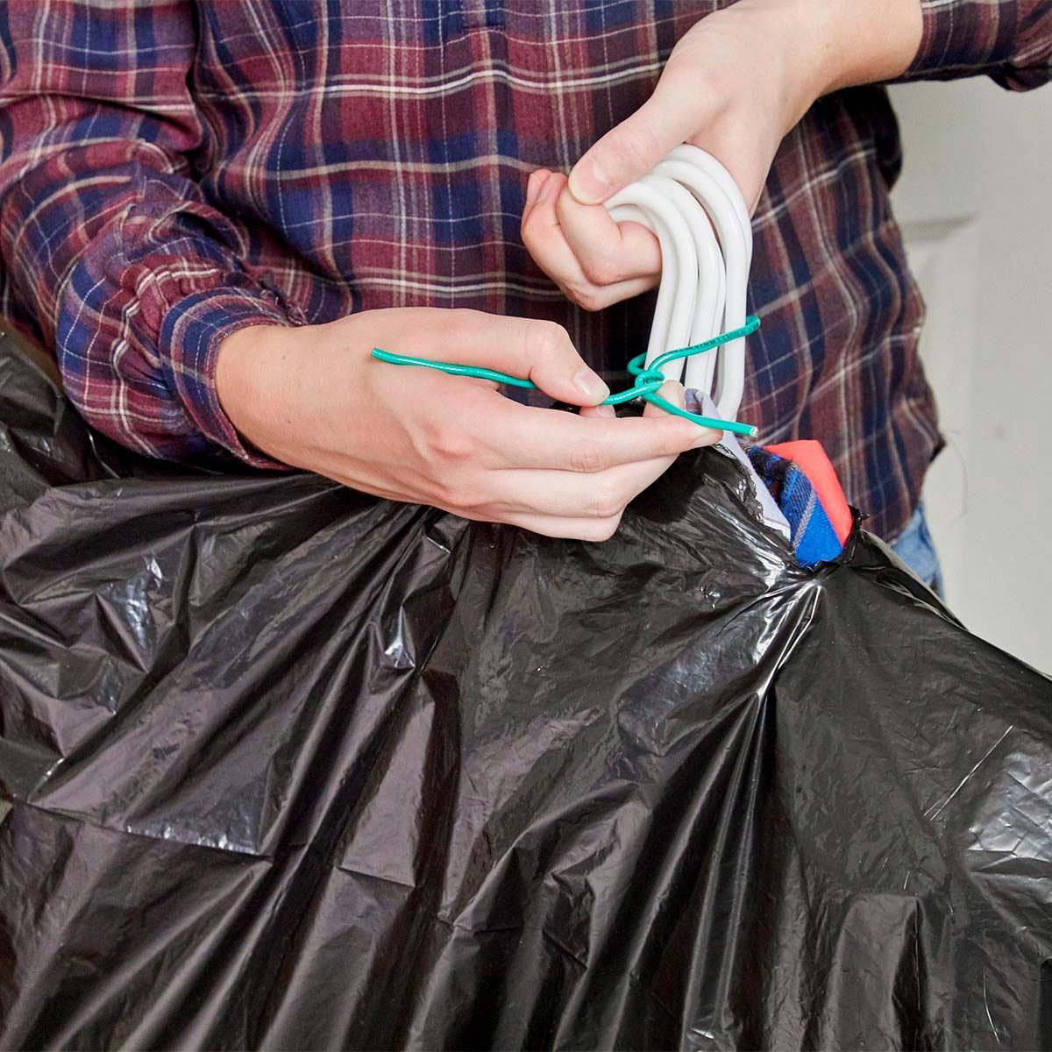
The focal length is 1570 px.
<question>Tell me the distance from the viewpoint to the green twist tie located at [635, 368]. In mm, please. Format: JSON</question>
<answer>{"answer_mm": 537}</answer>
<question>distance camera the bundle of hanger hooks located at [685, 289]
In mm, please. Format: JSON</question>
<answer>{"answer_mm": 529}</answer>
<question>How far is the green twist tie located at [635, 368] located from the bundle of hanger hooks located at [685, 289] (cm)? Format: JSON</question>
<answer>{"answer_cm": 3.2}</answer>
